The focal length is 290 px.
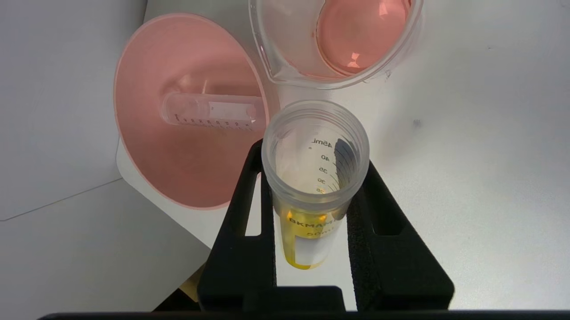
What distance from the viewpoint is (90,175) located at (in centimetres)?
35.2

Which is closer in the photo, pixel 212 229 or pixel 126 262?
pixel 212 229

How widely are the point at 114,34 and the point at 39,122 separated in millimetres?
109

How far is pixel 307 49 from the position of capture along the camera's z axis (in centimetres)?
23.9

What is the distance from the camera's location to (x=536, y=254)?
214mm

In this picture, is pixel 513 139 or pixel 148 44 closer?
pixel 513 139

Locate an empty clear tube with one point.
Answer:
(209, 111)

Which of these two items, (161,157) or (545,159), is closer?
(545,159)

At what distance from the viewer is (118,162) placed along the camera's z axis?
375 mm

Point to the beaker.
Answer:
(285, 54)

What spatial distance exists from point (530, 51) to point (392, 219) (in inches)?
7.36

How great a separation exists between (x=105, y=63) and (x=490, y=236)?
0.39 meters

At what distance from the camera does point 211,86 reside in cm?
27.4

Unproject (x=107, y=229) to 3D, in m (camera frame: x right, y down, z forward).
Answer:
(-0.264, 0.109, 0.431)

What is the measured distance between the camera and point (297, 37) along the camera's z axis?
241 millimetres

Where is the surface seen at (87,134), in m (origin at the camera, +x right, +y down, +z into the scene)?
(-0.216, -0.026, 0.318)

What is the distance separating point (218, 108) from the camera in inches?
9.43

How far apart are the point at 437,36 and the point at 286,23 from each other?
0.12 meters

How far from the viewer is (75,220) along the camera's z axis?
0.37m
